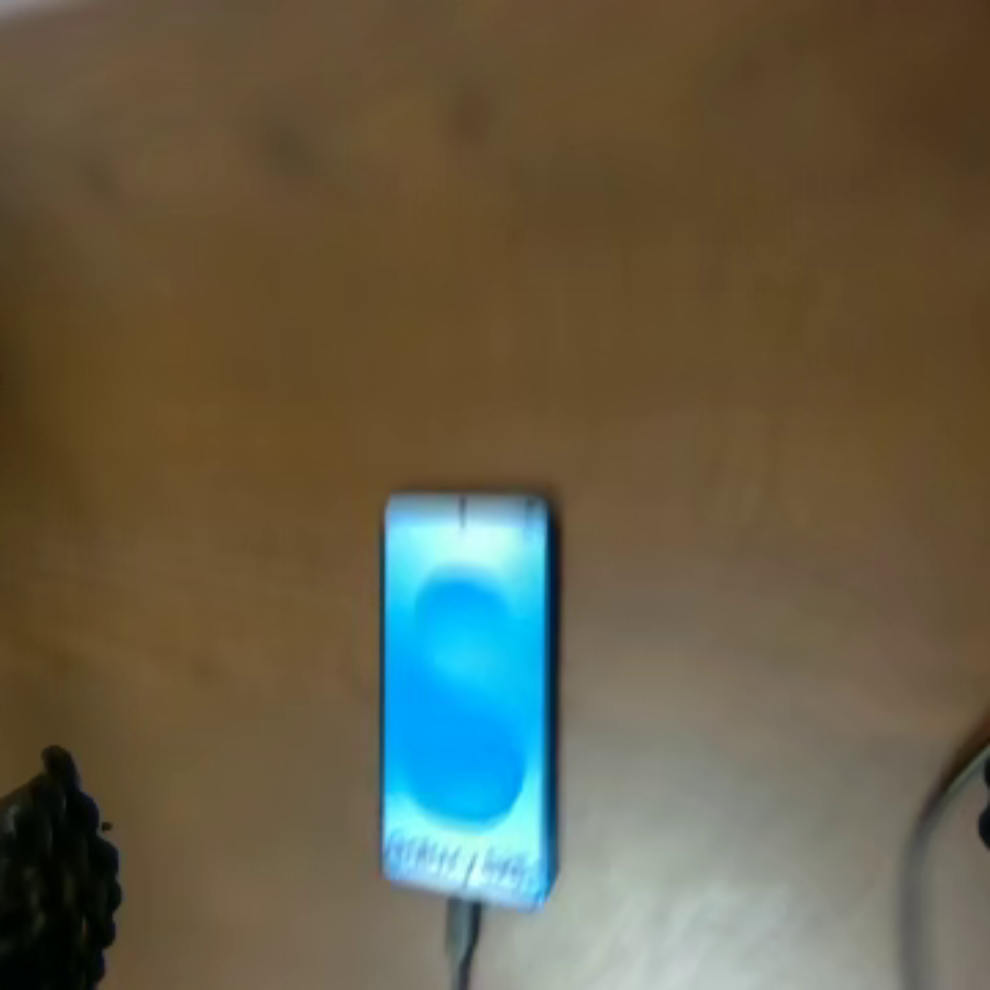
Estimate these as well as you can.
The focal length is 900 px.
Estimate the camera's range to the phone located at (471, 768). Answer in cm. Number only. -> 36.1
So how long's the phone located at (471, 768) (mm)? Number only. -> 164
